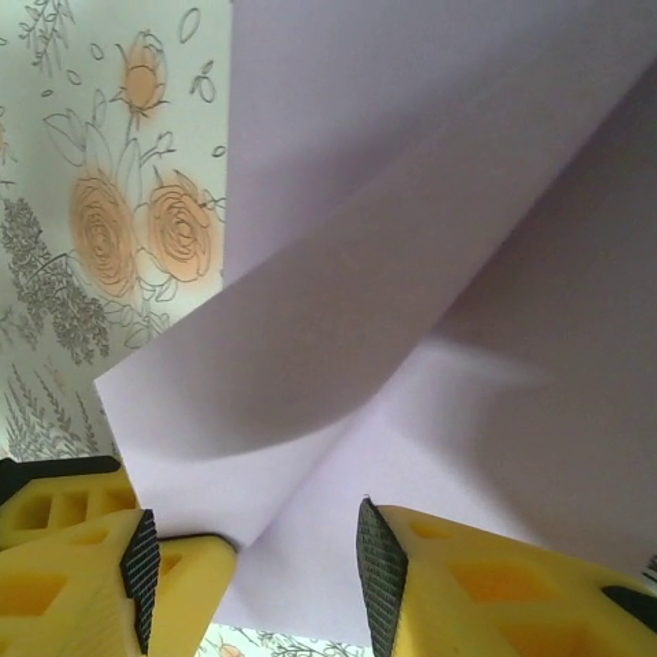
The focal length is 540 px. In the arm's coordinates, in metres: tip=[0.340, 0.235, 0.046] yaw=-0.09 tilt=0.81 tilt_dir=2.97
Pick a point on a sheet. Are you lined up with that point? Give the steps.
Sheet: at (467, 271)
Spot straight below the gripper: (374, 448)
Offset right in the picture ≈ 0.016 m
Offset up in the picture ≈ 0.044 m
Picture right, in the arm's axes = (cos(yaw), sin(yaw)) = (cos(-0.09), sin(-0.09)) = (0.996, -0.090)
Picture up, in the arm's axes = (-sin(yaw), cos(yaw)) = (0.090, 0.996)
Move = offset right * picture right + offset up * picture up = 0.016 * (0.996, -0.090) + 0.044 * (0.090, 0.996) = (0.020, 0.042) m
New position = tip + move = (0.340, 0.235) + (0.020, 0.042) = (0.360, 0.277) m
Length of the move = sqrt(0.020^2 + 0.042^2) = 0.047 m
Lined up (within 0.02 m)? 0.047 >= 0.02, so no
